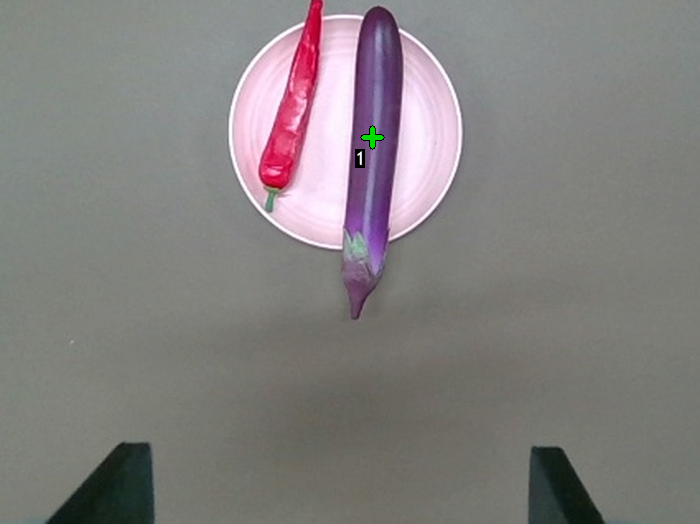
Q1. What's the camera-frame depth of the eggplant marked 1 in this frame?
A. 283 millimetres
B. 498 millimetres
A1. B

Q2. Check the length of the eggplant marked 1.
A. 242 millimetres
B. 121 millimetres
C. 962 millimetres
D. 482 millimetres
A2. A

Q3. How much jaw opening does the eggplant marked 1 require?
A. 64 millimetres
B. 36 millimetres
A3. B

